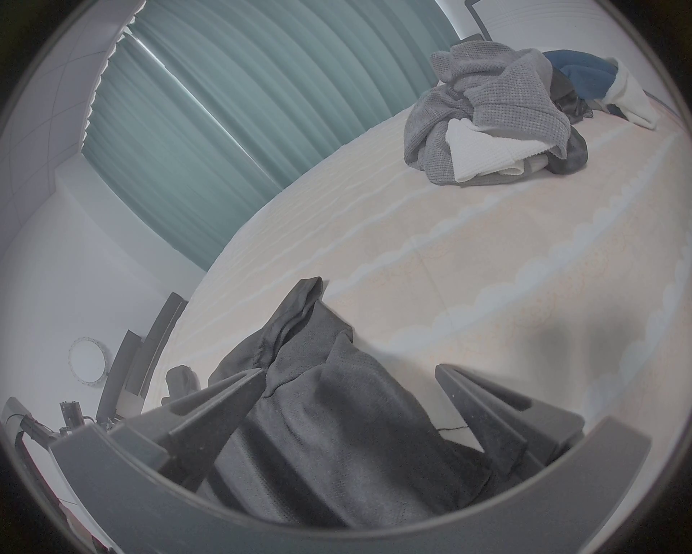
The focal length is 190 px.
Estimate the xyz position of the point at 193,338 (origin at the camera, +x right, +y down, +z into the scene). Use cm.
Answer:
(-41.1, 16.7, 40.6)

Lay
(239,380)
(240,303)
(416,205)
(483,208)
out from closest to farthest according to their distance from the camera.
(239,380), (483,208), (416,205), (240,303)

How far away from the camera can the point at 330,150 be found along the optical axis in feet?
3.800

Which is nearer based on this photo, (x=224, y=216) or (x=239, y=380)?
(x=239, y=380)

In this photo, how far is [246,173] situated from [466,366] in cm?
168.9

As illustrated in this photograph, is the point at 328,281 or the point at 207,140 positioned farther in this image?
the point at 207,140

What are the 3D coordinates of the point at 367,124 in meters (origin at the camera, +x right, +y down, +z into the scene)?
(0.150, -1.006, 1.030)

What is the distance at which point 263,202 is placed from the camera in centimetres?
145.8

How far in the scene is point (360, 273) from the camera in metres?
0.174

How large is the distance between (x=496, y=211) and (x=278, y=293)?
10.21 inches

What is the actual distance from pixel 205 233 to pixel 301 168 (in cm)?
128.3

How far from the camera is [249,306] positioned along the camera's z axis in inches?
11.20

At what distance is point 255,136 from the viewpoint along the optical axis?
1.056 meters

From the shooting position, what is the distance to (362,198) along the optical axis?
276 millimetres

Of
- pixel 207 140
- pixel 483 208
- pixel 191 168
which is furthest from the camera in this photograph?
pixel 191 168

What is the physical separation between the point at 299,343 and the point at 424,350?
0.098 metres

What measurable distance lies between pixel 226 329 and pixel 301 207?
340 millimetres

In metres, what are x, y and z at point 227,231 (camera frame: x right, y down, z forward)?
(-1.188, -0.457, 1.676)

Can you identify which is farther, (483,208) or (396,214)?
(396,214)

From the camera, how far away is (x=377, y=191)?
261 millimetres

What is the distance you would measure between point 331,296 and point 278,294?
0.338 ft

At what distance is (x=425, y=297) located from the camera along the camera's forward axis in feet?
0.397

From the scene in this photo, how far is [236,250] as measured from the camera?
2.356 feet
